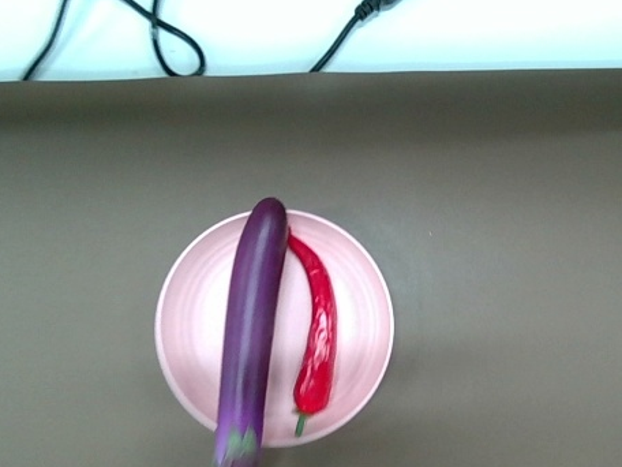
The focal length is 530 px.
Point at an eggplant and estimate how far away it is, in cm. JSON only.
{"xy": [257, 271], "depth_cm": 41.0}
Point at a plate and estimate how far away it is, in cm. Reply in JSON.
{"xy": [193, 301], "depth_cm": 45.3}
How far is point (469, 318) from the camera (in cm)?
47.2
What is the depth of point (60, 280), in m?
0.46
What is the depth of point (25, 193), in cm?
45.6
